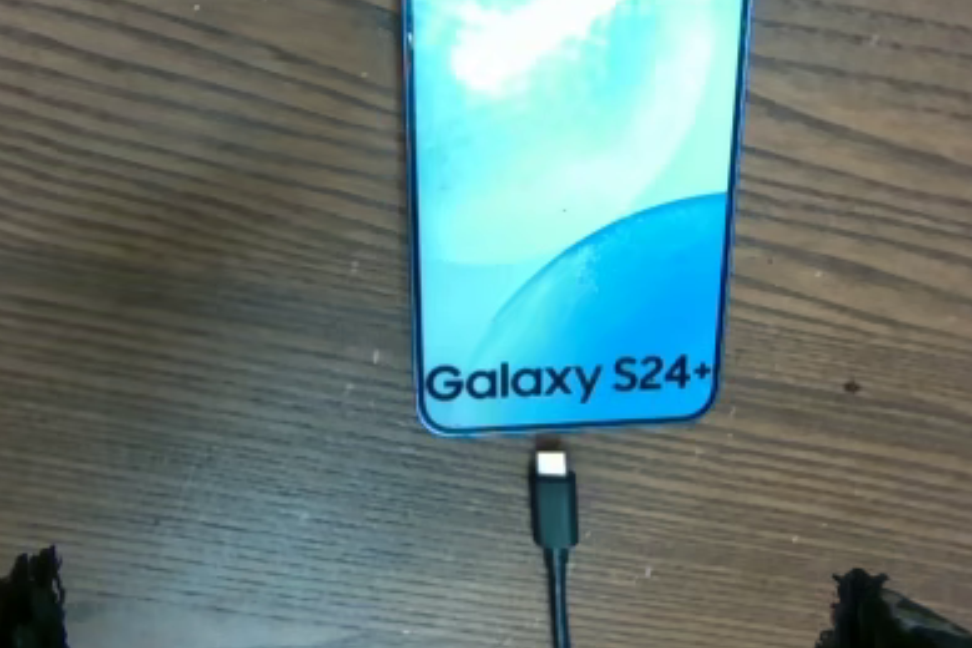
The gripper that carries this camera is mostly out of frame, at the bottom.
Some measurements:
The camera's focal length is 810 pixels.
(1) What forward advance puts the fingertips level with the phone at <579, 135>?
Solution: About 0.111 metres along the axis.
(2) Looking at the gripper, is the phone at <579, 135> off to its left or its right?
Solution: Pretty sure it's right.
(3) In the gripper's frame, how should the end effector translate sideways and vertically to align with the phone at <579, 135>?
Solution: It's 0.028 metres to the right and 0.033 metres up.
